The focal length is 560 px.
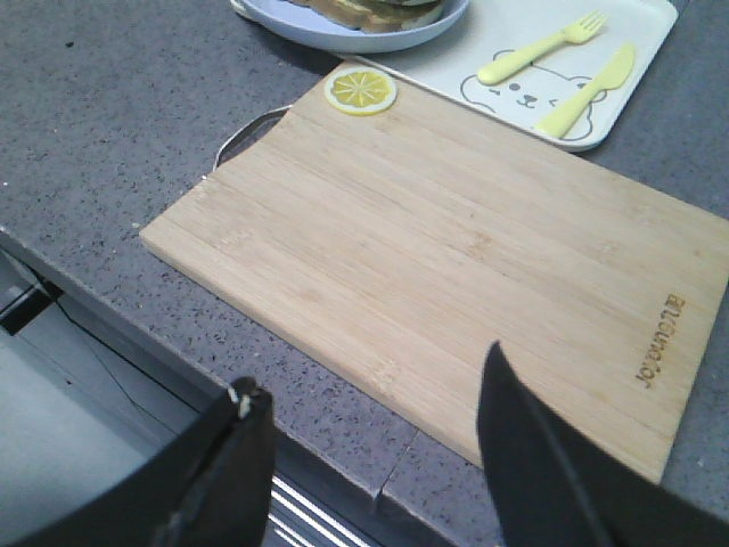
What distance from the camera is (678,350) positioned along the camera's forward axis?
0.326m

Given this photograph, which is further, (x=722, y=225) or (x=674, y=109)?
(x=674, y=109)

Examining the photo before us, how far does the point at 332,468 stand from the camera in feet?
0.987

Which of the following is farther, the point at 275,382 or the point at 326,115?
the point at 326,115

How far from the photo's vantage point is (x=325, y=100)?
0.449 m

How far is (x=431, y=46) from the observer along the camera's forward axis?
523 millimetres

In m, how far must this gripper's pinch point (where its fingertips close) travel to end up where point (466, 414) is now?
0.197

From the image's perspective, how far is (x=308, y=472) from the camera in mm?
338

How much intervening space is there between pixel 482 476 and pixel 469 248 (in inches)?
5.49

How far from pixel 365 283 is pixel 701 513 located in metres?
0.284

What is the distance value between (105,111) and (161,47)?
0.094 meters

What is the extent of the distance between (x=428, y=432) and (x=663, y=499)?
24.4cm

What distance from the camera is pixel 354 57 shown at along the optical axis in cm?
48.6

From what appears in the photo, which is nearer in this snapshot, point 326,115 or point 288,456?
point 288,456

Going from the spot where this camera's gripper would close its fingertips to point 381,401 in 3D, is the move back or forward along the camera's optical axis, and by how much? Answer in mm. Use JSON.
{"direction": "forward", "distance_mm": 197}

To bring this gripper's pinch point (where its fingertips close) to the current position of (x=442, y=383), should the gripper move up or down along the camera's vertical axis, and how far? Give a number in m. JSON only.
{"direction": "down", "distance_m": 0.036}

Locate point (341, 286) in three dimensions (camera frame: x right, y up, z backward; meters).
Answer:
(-0.012, -0.016, -0.345)

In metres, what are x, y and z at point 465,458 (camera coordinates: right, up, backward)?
(0.055, -0.105, -0.300)

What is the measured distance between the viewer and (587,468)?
0.250 ft

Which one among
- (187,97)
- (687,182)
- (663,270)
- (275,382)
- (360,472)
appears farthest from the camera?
(187,97)

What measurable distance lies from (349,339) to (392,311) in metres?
0.032

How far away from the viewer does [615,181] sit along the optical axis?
40.5 cm

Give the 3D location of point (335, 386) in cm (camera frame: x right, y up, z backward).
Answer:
(-1.5, -7.3, -32.2)

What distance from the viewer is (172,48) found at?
0.510 metres

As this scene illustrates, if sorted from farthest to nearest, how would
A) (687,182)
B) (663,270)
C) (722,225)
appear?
(687,182), (722,225), (663,270)

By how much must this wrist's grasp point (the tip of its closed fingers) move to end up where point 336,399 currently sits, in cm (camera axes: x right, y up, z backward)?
(-1.7, -4.7, -20.2)

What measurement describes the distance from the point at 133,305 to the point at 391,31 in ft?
1.047
